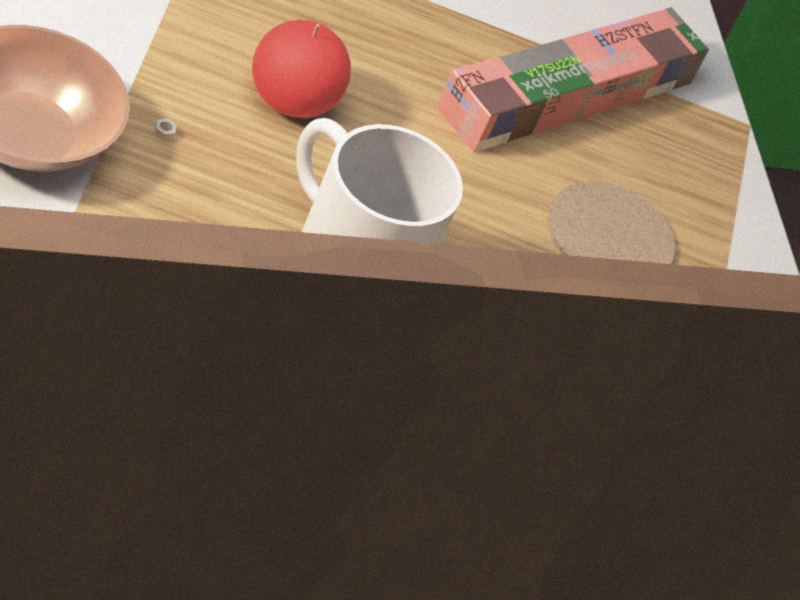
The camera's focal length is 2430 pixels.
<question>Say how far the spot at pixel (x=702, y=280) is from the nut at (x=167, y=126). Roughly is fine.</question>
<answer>0.7 metres</answer>
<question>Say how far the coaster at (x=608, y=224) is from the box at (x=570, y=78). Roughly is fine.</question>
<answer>0.1 metres</answer>
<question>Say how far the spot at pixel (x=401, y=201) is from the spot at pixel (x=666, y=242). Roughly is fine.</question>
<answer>0.2 metres</answer>
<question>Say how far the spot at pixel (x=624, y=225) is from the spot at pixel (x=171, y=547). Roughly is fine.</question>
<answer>0.7 metres</answer>
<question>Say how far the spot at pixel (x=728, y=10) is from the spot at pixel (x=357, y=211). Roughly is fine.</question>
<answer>2.0 metres</answer>
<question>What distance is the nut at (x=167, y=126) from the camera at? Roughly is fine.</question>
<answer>1.6 metres</answer>
